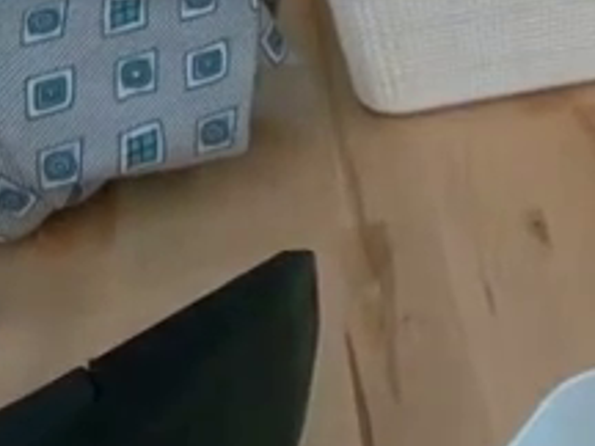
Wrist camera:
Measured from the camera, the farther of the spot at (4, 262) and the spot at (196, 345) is the spot at (4, 262).
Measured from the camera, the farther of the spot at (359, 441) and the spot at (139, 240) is the spot at (139, 240).
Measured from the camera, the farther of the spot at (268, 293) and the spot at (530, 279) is the spot at (530, 279).
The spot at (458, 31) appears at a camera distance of 15 inches.
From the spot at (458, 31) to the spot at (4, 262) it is 8 inches.
